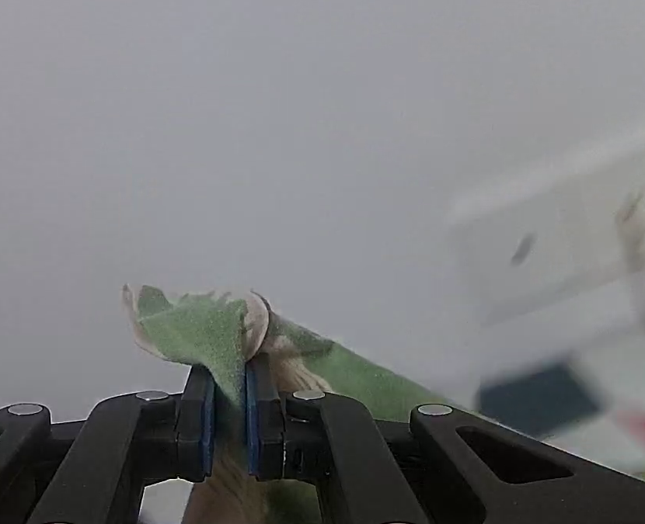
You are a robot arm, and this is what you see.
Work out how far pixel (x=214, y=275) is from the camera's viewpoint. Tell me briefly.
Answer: Estimated at 40.6 centimeters.
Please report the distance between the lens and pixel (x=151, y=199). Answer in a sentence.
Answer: I'd estimate 37.6 centimeters.
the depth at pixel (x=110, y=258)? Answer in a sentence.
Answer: Pixel (x=110, y=258) sits about 40.9 centimeters away.
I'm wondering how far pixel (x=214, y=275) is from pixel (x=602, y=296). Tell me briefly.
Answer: roughly 27.4 centimeters
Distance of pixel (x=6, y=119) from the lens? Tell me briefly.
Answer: Roughly 34.8 centimeters from the viewpoint.
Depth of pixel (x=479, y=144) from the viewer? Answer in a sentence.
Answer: It's about 33.1 centimeters away.
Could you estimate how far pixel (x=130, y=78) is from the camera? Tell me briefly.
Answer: Approximately 32.7 centimeters.
